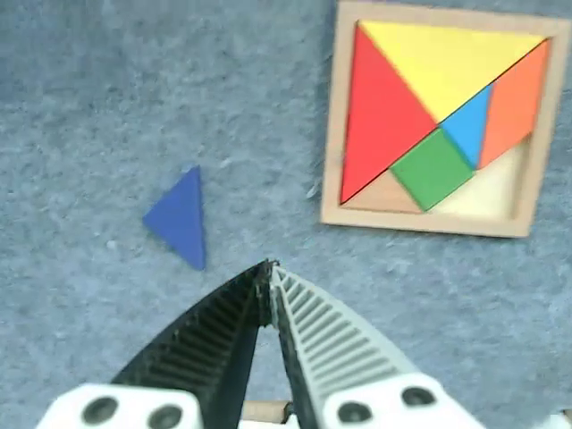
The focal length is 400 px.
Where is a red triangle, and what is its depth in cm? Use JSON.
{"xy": [388, 120], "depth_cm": 21.5}
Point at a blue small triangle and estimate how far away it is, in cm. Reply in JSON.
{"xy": [175, 218], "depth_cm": 23.2}
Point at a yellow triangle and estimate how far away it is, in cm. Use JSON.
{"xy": [445, 63], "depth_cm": 20.7}
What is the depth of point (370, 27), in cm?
20.3
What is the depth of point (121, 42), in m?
0.213
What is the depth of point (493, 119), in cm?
21.5
